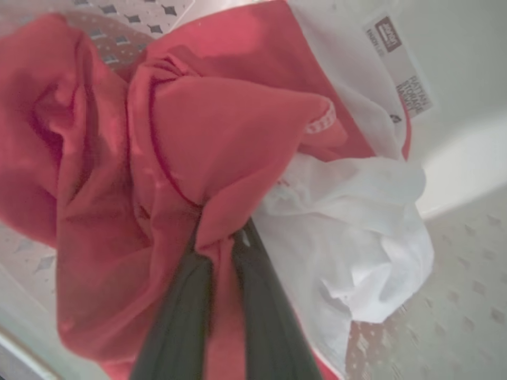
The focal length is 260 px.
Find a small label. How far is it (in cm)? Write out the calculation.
Location: (379, 28)
Endpoints: (374, 18), (423, 112)
Span in the image = √((423 − 374)² + (112 − 18)²) = 106 px
Real span ≈ 6.2 cm
Depth = focal length × real span ÷ span in the image = 260 × 6.2 ÷ 106 = 15.2 cm
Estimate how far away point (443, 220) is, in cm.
17.7
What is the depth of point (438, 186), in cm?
16.9
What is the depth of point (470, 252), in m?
0.16
